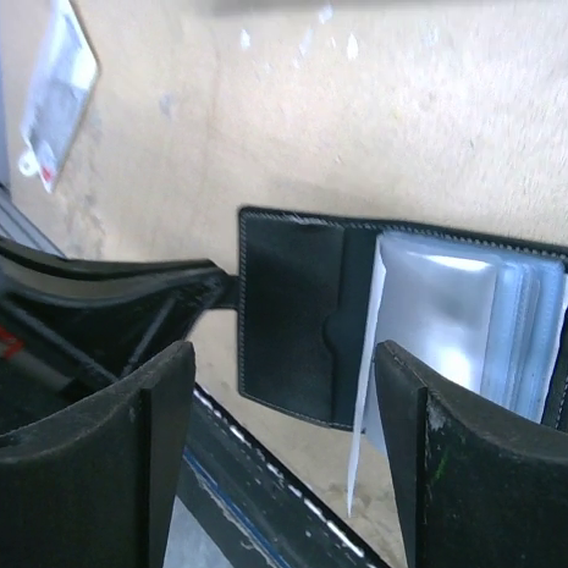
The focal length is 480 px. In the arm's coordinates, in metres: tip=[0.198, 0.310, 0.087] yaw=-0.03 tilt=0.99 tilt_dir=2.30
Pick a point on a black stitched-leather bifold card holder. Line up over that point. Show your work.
Black stitched-leather bifold card holder: at (497, 312)
Spot straight below the gripper: (402, 312)
Error right in the picture ≈ 0.036 m
Error up in the picture ≈ 0.006 m
Picture right, in the arm's axes = (cos(yaw), sin(yaw)) = (cos(-0.03), sin(-0.03)) = (1.000, -0.030)
Picture up, in the arm's axes = (-sin(yaw), cos(yaw)) = (0.030, 1.000)
Move = error right * picture right + error up * picture up = 0.036 * (1.000, -0.030) + 0.006 * (0.030, 1.000) = (0.036, 0.005) m
Goal = tip + move = (0.198, 0.310) + (0.036, 0.005) = (0.234, 0.315) m
Distance to move = sqrt(0.036^2 + 0.005^2) = 0.036 m
Lined up before the move (within 0.02 m)? 0.036 >= 0.02, so no
